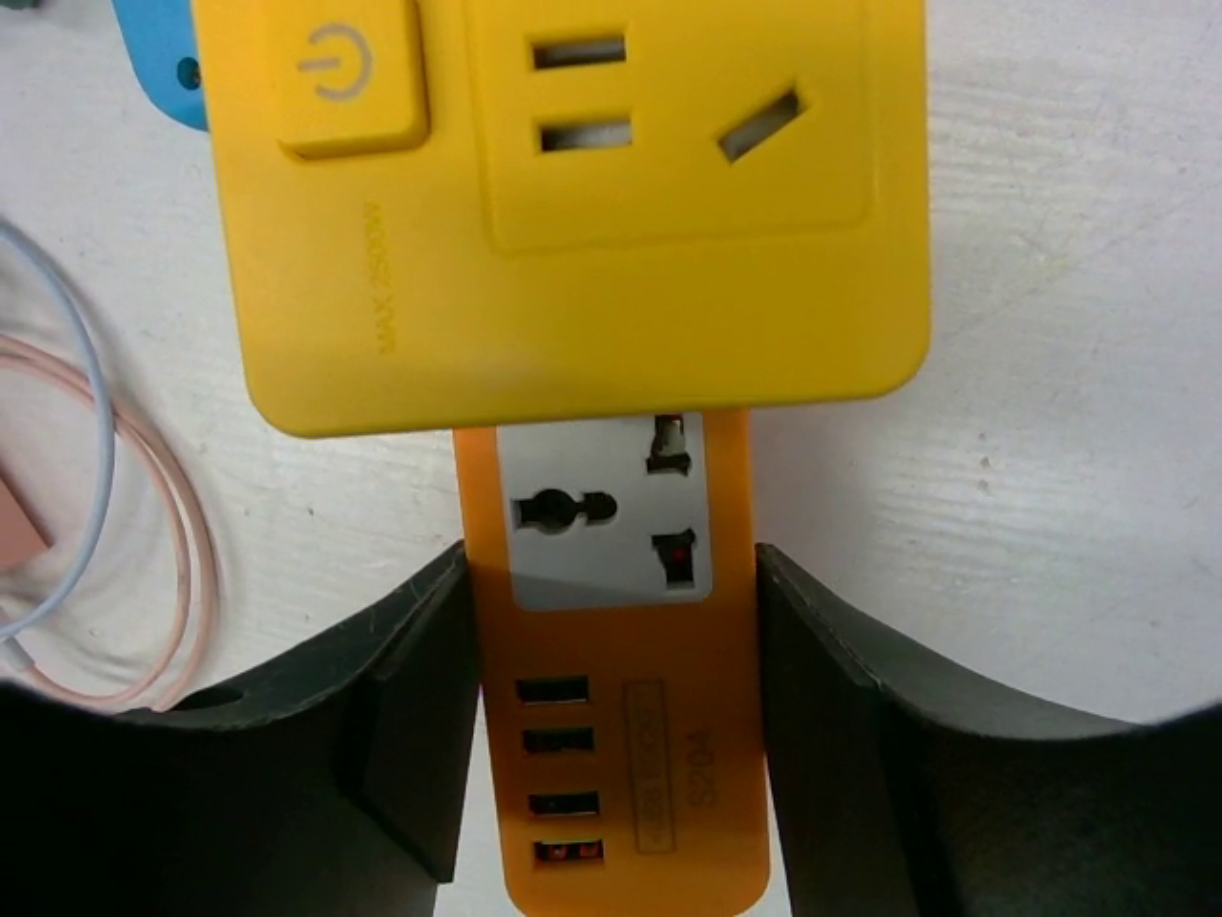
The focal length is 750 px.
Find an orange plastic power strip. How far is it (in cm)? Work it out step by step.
Position in the image: (631, 803)
Endpoints: (484, 676), (756, 662)
Size in the image = sqrt((756 - 484)^2 + (676 - 662)^2) = 272 px
Actual size: about 4.7 cm
Depth = focal length * actual size / size in the image = 750 * 4.7 / 272 = 13.0 cm
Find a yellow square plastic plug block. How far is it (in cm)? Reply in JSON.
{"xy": [573, 211], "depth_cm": 8.6}
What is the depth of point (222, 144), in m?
0.087
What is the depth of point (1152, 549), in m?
0.148
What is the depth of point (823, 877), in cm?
9.4
